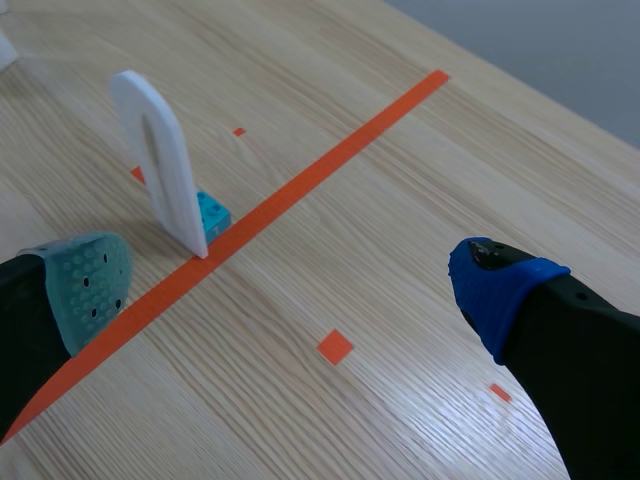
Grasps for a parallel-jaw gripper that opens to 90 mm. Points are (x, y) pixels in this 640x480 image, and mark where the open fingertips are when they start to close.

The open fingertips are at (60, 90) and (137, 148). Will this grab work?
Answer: No

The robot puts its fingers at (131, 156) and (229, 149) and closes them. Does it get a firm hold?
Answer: No

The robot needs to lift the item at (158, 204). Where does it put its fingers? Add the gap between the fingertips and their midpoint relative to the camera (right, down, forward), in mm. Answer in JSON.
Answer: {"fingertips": [[106, 143], [198, 120]], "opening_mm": 53, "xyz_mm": [-100, -62, 226]}

